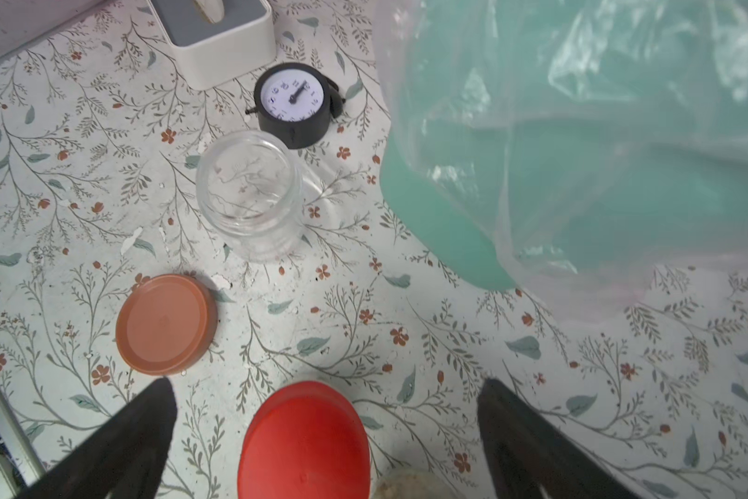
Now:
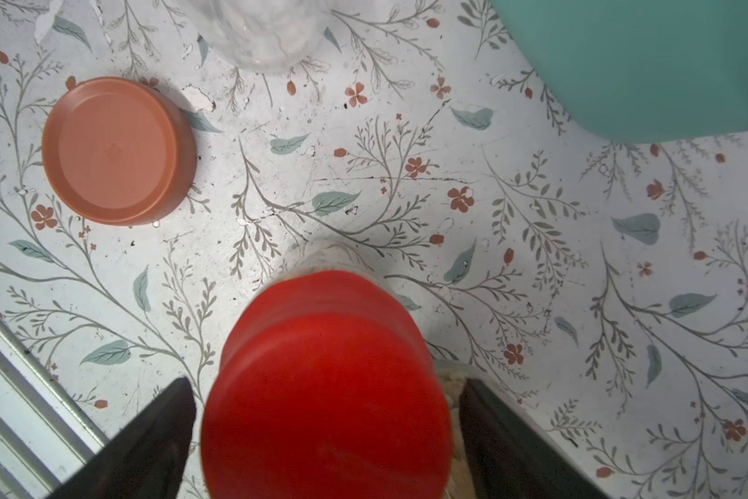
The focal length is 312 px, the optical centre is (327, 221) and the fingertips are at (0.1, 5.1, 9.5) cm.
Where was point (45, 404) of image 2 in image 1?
out of view
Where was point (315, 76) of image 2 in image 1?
[297, 262]
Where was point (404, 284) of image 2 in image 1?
[368, 407]
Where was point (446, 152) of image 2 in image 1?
[384, 304]
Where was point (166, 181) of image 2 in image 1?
[197, 339]
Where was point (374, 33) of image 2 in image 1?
[331, 235]
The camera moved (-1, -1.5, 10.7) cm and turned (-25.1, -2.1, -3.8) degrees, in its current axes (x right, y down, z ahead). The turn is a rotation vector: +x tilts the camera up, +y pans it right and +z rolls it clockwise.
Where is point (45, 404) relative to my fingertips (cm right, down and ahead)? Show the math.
Match in image 1: out of view, so can't triangulate
Depth ≈ 21.0 cm
Right of the camera ≈ -19.0 cm
Down from the camera ≈ 11.6 cm
Offset = (right, down, depth) - fingertips = (-19.0, 11.6, 21.0) - (0.1, 5.1, 9.5) = (-19.1, 6.5, 11.5) cm
Would the fingertips close on that exact spot? no
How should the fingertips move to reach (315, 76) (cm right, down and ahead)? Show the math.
Match in image 1: (297, 262)
Lens distortion: small, but non-square pixels can throw off triangulation
Depth ≈ 20.2 cm
Right of the camera ≈ -0.8 cm
Down from the camera ≈ -8.7 cm
Offset = (right, down, depth) - fingertips = (-0.8, -8.7, 20.2) - (0.1, 5.1, 9.5) = (-0.9, -13.8, 10.7) cm
Would the fingertips close on that exact spot? no
